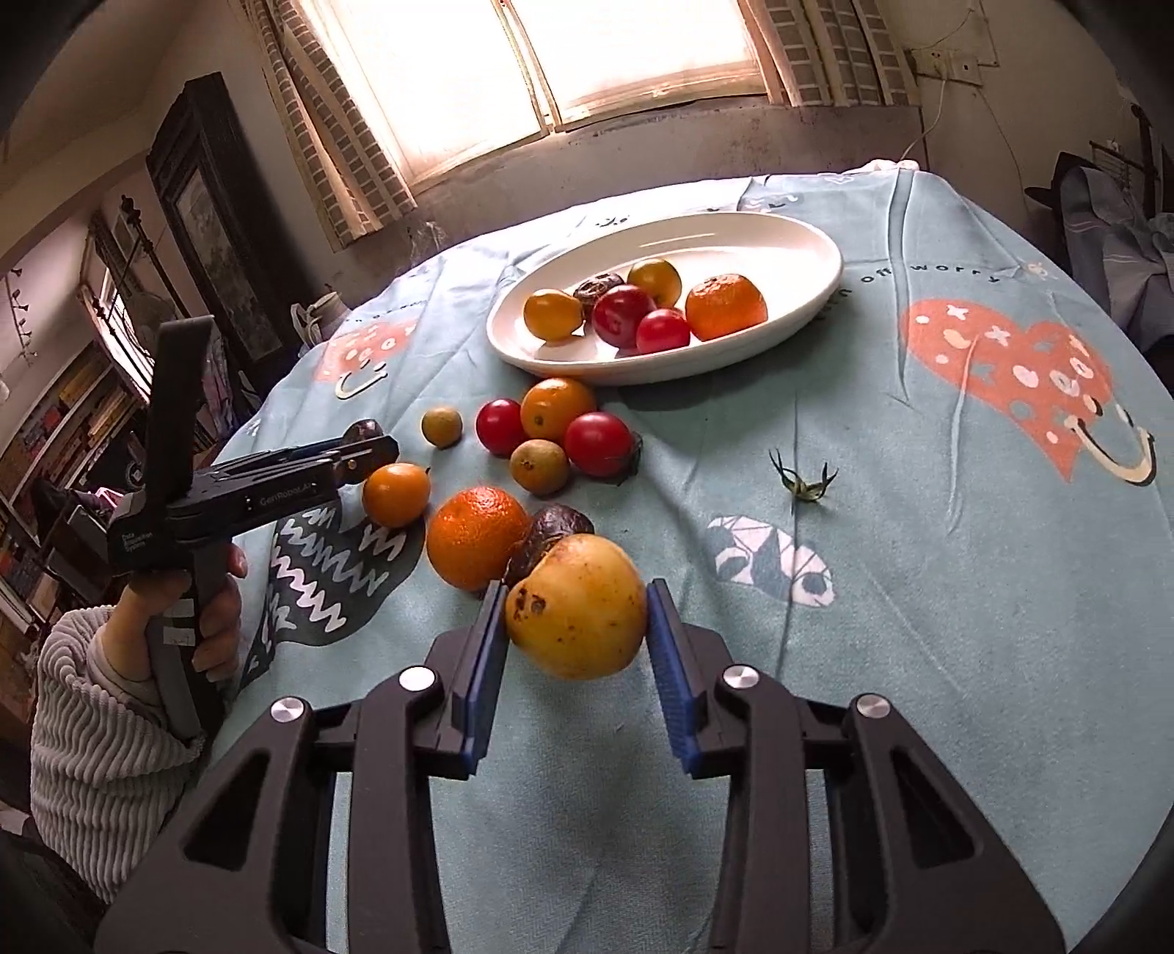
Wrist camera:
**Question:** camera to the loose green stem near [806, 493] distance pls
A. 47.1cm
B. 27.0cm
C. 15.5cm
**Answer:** C

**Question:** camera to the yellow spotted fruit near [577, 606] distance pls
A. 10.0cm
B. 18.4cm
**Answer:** A

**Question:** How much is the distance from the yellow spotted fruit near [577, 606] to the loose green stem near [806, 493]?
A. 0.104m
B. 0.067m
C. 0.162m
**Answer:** A

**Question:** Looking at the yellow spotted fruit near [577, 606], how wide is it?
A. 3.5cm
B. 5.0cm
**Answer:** A

